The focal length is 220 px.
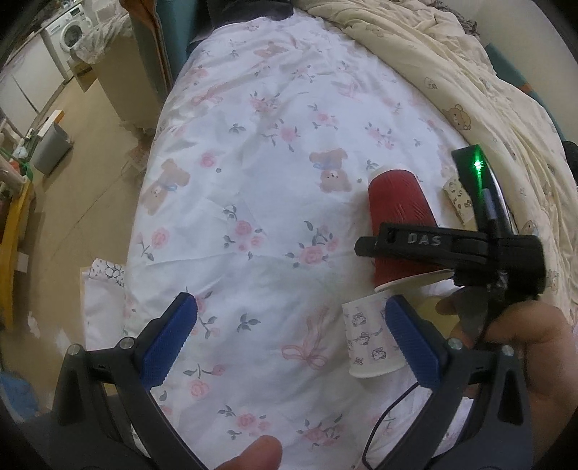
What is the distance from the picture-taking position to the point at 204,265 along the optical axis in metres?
0.20

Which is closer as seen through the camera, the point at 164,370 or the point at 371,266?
the point at 164,370

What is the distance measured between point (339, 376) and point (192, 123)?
338mm

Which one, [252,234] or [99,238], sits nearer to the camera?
[252,234]

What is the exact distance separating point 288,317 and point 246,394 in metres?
0.09

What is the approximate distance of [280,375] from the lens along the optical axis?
0.597ft

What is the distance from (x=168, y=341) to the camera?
7.6 centimetres

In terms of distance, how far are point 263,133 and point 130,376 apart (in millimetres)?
272

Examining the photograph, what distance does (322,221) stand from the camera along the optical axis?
0.793 ft

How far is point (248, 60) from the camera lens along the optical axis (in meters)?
0.29

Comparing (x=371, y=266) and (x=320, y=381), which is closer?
(x=320, y=381)

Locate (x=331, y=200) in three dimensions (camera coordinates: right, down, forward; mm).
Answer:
(47, -37, 252)

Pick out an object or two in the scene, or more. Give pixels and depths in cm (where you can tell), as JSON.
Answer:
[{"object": "cream blanket", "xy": [469, 80]}, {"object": "floor", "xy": [72, 174]}, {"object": "white patterned cup", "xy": [372, 344], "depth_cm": 16.0}]

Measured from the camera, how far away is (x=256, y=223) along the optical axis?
0.23 meters

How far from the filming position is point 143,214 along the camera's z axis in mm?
198

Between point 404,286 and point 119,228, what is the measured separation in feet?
2.88

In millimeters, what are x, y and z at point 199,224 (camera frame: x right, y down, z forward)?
(-89, -7, 205)

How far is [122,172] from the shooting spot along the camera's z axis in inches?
27.73
